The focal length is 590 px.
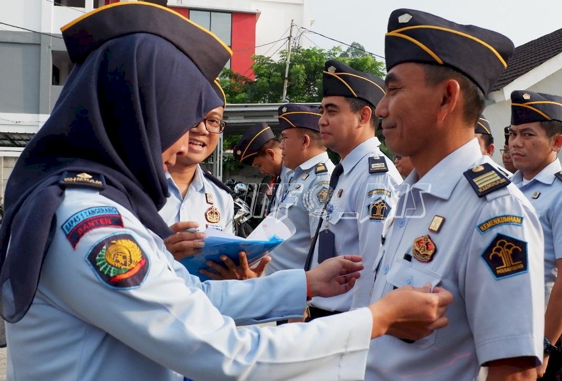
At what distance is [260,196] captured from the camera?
44.4 ft

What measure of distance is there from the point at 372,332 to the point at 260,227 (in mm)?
1209

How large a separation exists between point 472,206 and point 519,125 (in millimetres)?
2870

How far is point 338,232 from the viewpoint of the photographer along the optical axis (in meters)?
3.93

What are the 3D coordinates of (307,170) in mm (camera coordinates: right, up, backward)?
(246, 190, -5547)

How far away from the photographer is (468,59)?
82.1 inches

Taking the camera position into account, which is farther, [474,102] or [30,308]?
[474,102]

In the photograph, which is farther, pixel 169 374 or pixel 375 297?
pixel 375 297

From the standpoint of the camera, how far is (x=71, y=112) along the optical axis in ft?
5.11

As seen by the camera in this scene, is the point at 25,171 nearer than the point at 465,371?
Yes

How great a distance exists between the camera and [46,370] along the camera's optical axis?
4.83 ft

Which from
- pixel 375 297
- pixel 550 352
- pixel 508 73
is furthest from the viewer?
pixel 508 73

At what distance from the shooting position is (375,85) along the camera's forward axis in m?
4.56

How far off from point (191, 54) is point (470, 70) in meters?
0.98

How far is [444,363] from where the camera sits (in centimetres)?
188

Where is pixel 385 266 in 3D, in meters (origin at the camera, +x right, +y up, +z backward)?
(0.38, -0.28, -2.19)

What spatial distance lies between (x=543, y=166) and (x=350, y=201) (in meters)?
1.45

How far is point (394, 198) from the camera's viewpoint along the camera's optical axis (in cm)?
360

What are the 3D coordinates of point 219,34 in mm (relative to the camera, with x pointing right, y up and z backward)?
(-3560, 9099, -34562)

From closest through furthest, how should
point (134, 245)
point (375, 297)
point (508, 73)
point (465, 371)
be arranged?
point (134, 245), point (465, 371), point (375, 297), point (508, 73)

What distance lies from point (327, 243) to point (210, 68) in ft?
7.06

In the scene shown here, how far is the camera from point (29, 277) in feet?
4.49

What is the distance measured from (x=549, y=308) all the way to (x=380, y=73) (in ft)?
65.9
